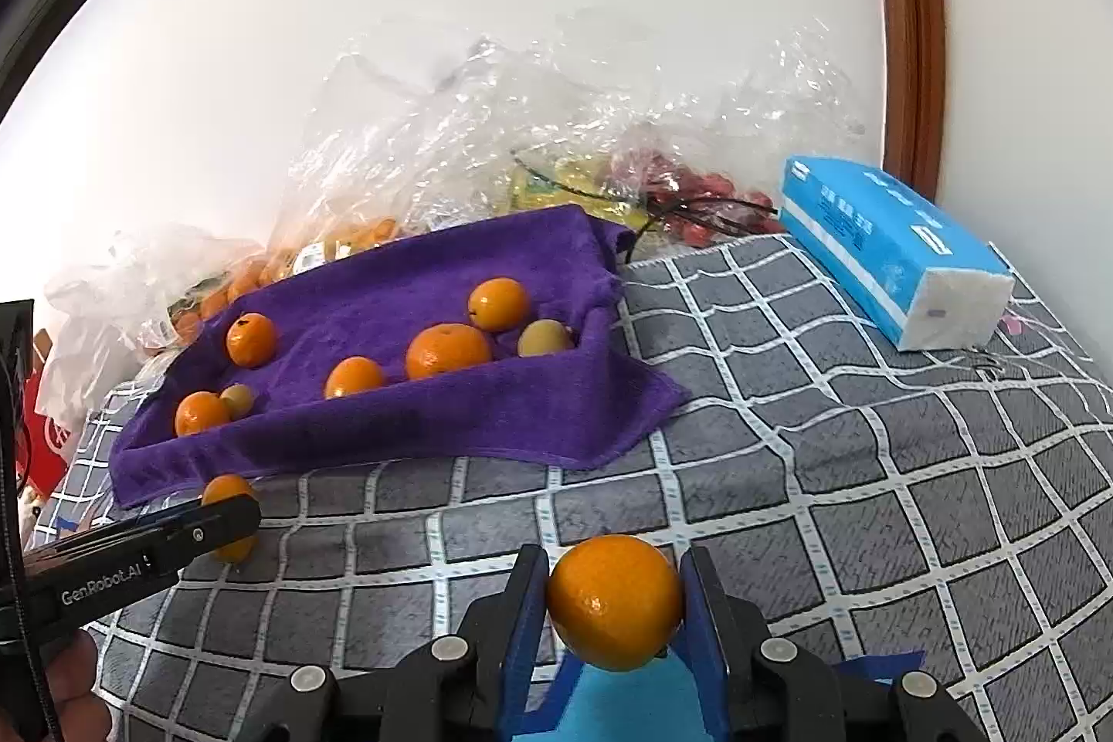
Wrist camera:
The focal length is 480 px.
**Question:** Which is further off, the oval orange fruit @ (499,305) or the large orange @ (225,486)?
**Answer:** The oval orange fruit.

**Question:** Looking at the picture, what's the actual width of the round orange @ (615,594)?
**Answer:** 0.031 meters.

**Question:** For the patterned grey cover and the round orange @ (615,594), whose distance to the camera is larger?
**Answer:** The patterned grey cover.

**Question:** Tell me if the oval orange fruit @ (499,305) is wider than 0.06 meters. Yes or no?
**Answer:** No.

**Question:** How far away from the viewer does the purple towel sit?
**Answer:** 0.186 meters.

